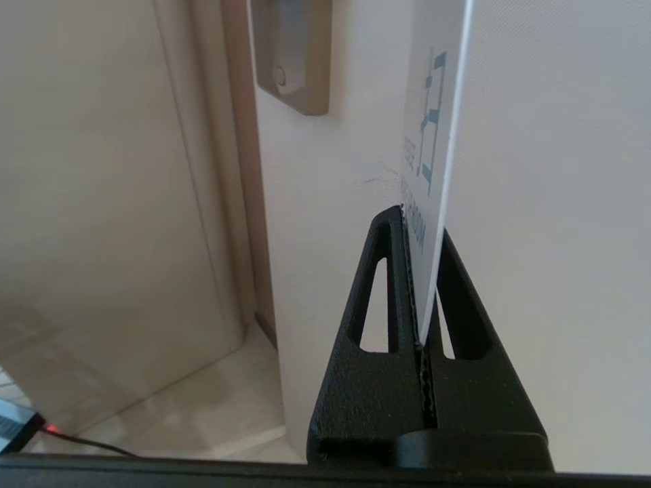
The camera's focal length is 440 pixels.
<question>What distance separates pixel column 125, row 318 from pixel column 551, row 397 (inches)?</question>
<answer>31.1</answer>
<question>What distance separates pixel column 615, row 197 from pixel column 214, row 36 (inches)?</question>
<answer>25.9</answer>
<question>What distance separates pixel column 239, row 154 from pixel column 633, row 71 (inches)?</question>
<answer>29.0</answer>
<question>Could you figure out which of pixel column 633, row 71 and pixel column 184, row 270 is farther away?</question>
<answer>pixel column 184, row 270</answer>
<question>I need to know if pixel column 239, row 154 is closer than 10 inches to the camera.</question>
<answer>no</answer>
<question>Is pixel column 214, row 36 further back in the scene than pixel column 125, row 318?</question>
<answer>no</answer>
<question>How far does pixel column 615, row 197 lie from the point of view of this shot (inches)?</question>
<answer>7.2</answer>
